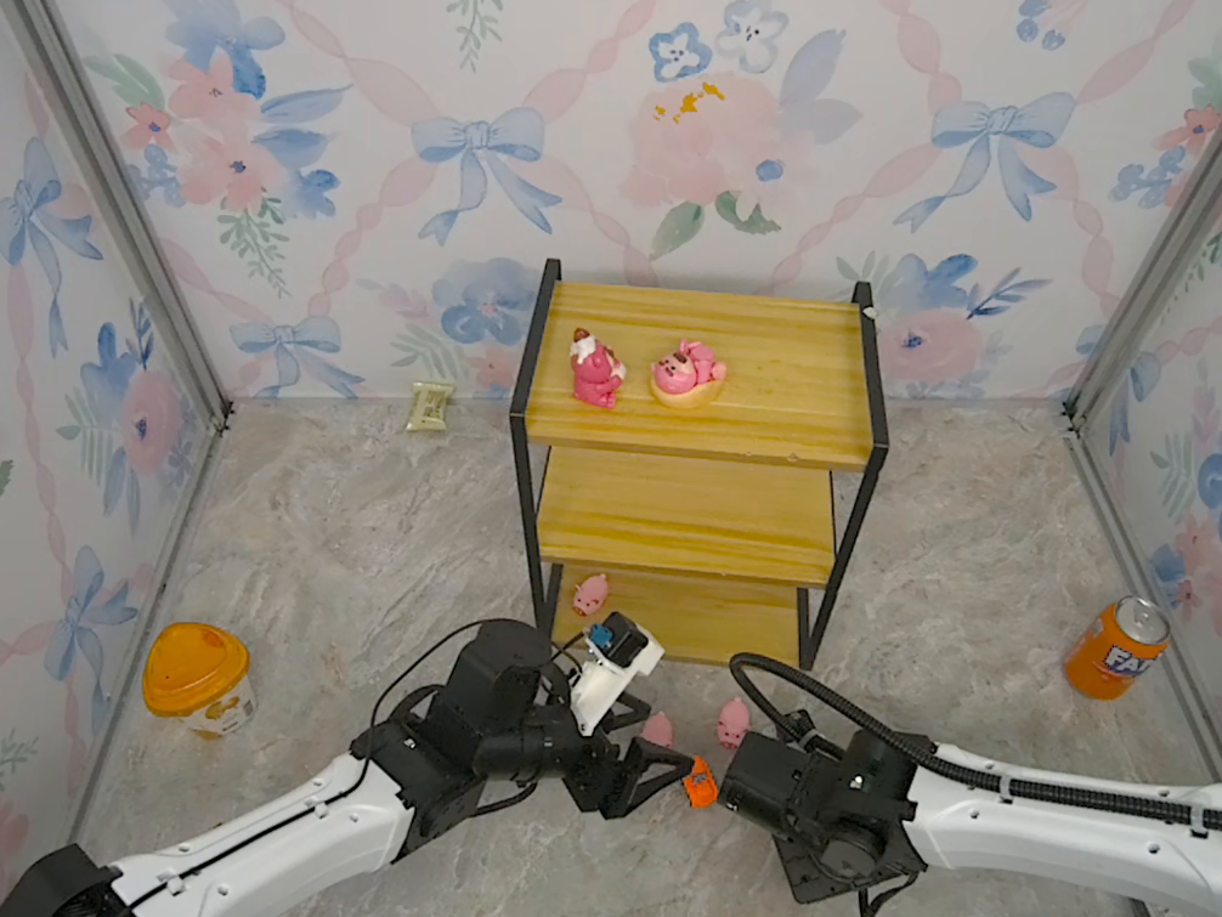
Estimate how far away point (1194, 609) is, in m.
1.04
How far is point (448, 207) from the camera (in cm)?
103.8
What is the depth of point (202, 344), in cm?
117.7
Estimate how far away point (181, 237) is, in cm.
106.1
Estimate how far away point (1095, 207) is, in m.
1.03
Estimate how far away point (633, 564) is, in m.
0.86
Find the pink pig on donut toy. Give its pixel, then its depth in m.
(684, 378), 0.728 m
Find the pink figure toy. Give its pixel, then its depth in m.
(598, 374), 0.717 m
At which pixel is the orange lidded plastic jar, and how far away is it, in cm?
(197, 673), 85.3 cm
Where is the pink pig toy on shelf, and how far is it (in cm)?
(588, 594), 100.2 cm
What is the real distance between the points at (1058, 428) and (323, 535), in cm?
97.3
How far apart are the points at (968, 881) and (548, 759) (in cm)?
44.1
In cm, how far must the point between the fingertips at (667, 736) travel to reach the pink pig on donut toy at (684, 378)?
30.9
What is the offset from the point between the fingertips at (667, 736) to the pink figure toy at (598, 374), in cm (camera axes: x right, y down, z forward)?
-6.0, -30.4, -6.9
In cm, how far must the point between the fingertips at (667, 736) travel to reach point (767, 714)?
8.8
